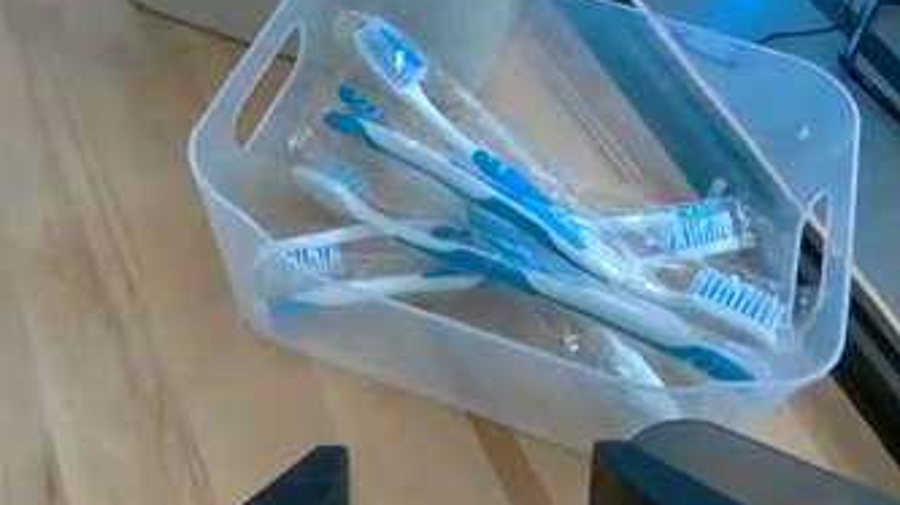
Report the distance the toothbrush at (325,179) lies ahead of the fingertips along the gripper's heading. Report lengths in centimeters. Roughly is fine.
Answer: 23 cm.
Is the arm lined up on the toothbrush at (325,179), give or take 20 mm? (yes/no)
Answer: No.
